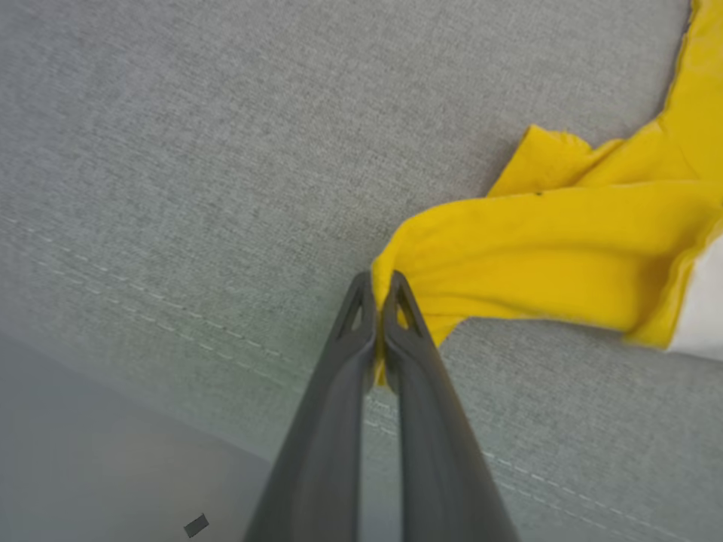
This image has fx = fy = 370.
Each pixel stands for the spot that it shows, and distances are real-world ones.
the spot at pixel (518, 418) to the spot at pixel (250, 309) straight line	96 millimeters.
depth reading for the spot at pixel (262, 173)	122 millimeters.
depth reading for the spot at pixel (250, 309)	121 millimeters.
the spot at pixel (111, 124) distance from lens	120 millimeters.
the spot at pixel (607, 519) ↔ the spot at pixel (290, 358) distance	122 millimeters.
